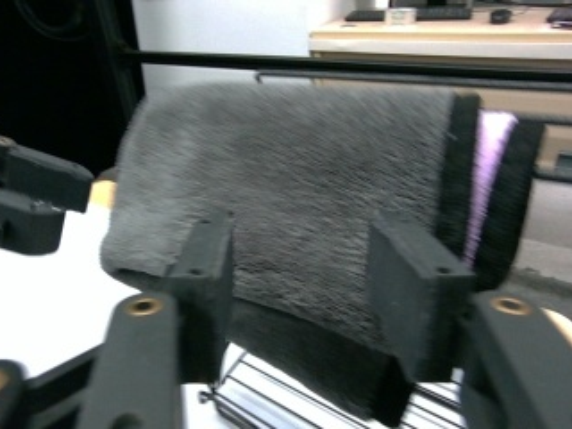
Operator: Estimate the camera's range to the point at (431, 267). Roughly is fine.
Robot: 0.07 metres
Operator: Of the two, the point at (170, 43) and the point at (276, 385), which is closest to the camera?
Robot: the point at (276, 385)
Operator: How far off is the point at (45, 108) from whoever took this picture? Roughly is fine.
Robot: 1.46 metres
Operator: What's the straight distance from the point at (170, 43) over to the point at (45, 108)? Roughly is fine.
Robot: 0.58 metres
Operator: Depth reading at the point at (245, 240)? Roughly is fine.
Robot: 0.15 metres
